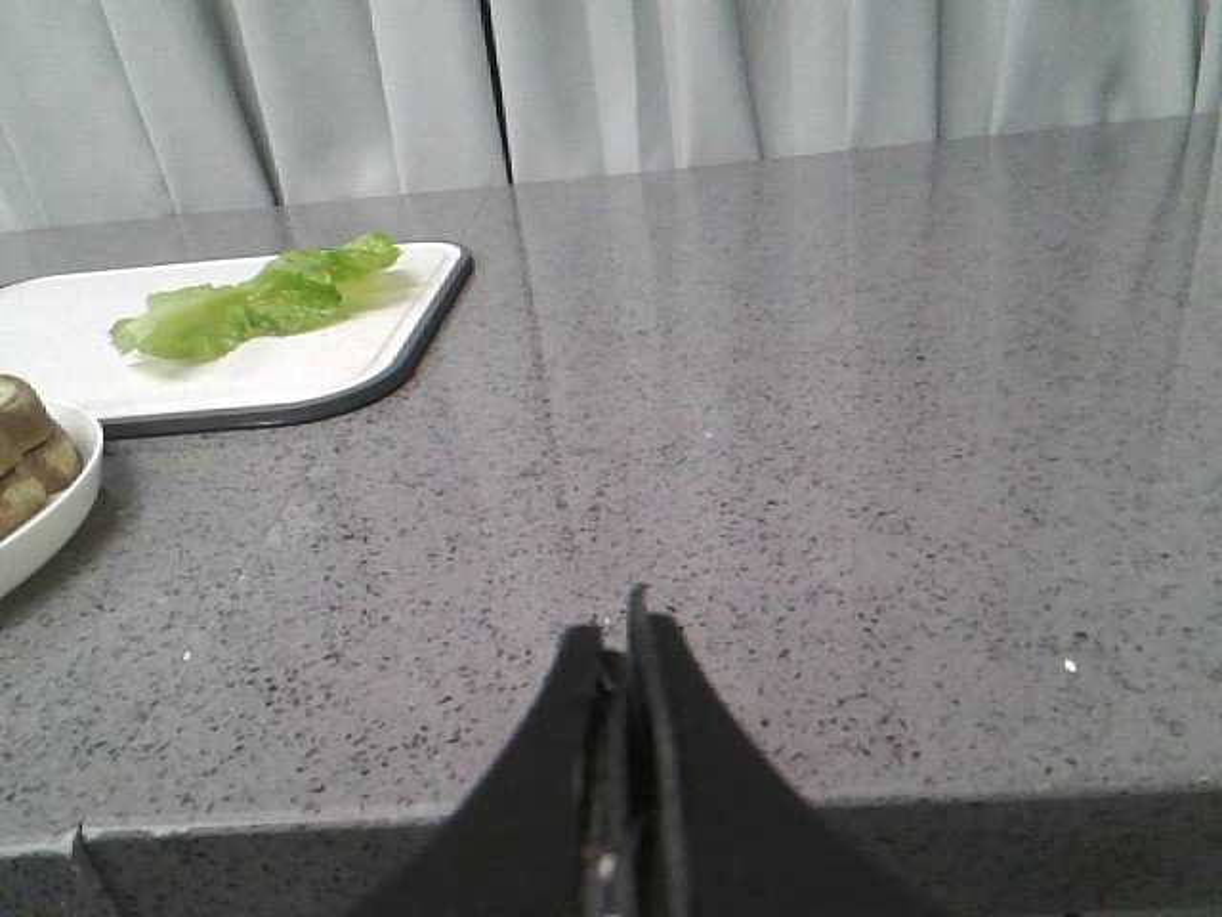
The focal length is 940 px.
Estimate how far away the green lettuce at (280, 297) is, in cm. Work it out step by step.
Real span ≈ 13.8 cm
Opposite edges: (116, 345), (394, 264)
Span in pixels = √((394 - 116)² + (345 - 264)²) = 290 px
Distance = focal length × real span / span in pixels = 940 × 13.8 / 290 = 44.7 cm
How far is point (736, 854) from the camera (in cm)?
6.7
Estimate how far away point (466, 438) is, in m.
0.361
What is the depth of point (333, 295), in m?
0.474
